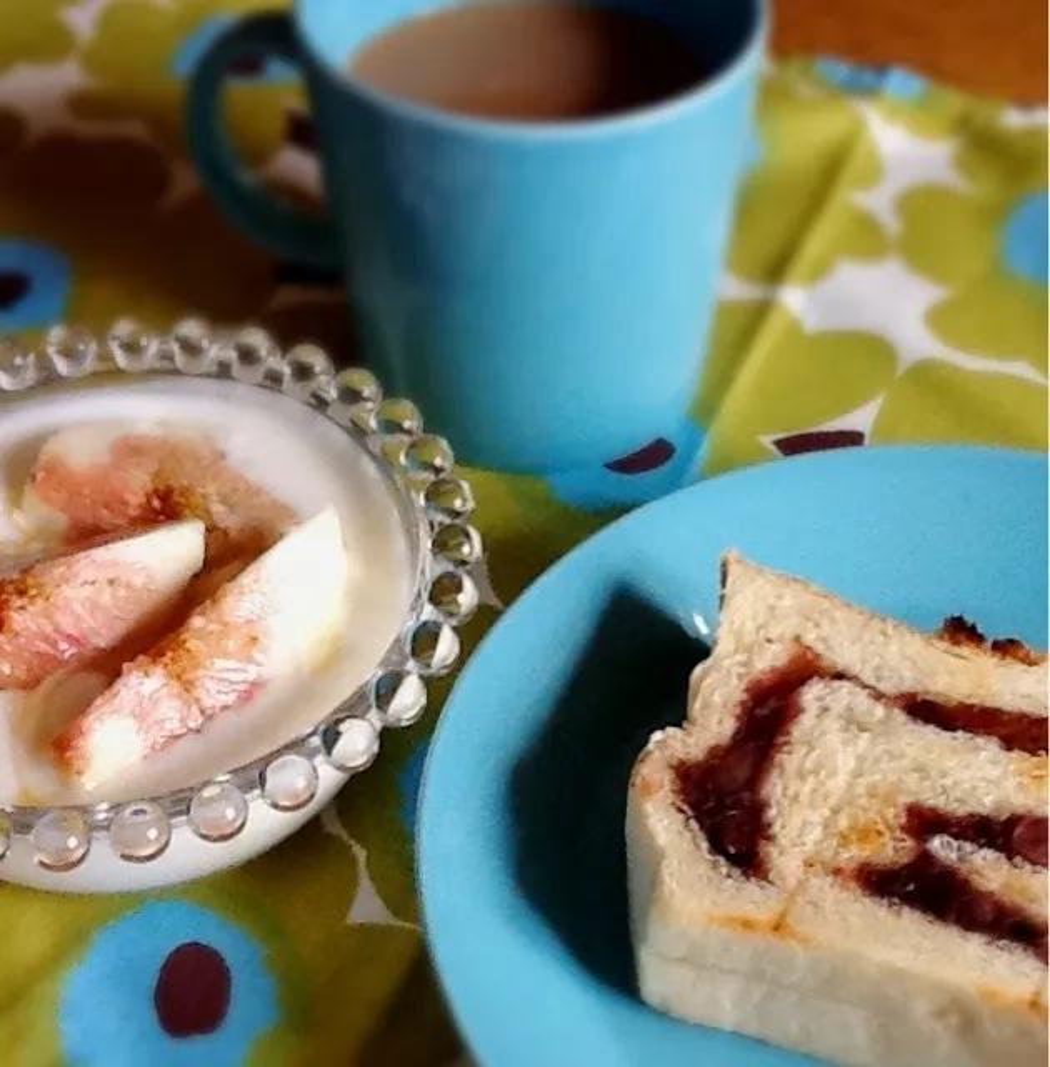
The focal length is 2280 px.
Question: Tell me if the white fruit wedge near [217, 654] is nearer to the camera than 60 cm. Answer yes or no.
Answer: Yes.

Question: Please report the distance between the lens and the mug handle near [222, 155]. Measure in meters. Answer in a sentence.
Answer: In camera coordinates, the mug handle near [222, 155] has a depth of 0.465 m.

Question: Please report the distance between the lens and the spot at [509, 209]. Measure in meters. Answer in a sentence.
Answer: In this image, the depth of the spot at [509, 209] is roughly 0.415 m.

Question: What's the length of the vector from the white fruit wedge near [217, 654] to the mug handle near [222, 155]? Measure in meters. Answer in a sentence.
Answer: As the crow flies, the white fruit wedge near [217, 654] to the mug handle near [222, 155] is 0.130 m.

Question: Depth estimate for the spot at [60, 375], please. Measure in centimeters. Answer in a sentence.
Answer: The range from the camera to the spot at [60, 375] is 43.6 cm.

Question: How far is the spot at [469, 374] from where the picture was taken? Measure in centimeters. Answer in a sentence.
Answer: The spot at [469, 374] is at a depth of 44.5 cm.

